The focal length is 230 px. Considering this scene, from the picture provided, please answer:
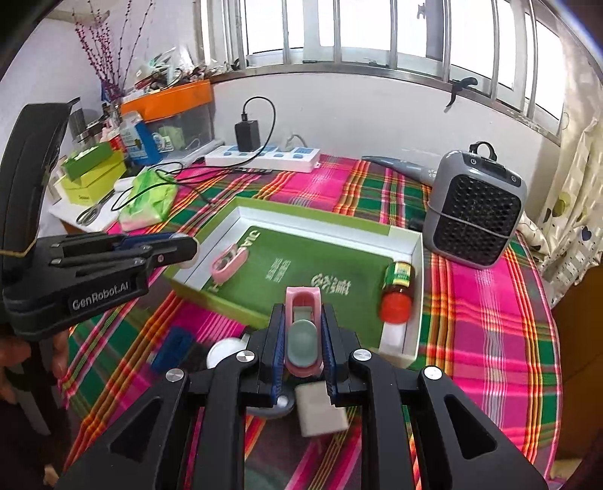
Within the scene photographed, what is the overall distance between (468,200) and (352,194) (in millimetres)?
198

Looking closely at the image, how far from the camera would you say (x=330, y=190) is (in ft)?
1.223

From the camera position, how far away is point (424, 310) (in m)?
0.204

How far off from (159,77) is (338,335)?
0.752m

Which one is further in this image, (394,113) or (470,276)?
(394,113)

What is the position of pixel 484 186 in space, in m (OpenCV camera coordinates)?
(0.184, -0.067, 0.171)

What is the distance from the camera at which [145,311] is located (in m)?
0.211

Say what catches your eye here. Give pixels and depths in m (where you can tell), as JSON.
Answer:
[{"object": "white plug", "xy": [320, 413], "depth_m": 0.131}, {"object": "red-capped bottle", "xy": [396, 296], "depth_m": 0.184}, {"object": "white round lid", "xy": [222, 352]}, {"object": "grey heater", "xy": [475, 219], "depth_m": 0.195}, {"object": "green card", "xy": [302, 271], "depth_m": 0.244}]

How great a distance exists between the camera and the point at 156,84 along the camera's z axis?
1.398 ft

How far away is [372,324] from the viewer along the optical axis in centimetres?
19.7

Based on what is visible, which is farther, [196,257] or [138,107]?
[138,107]

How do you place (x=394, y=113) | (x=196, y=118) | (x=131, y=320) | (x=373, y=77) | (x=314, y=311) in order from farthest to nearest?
(x=196, y=118), (x=394, y=113), (x=373, y=77), (x=131, y=320), (x=314, y=311)

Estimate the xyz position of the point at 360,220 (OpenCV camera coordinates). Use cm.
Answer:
(6.8, -3.6, 25.1)

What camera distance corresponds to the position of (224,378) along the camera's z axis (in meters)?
0.063

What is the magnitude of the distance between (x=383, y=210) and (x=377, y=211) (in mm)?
18

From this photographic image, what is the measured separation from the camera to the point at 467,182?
0.180 metres

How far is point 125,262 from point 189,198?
32.1 cm

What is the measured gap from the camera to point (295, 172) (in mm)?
426
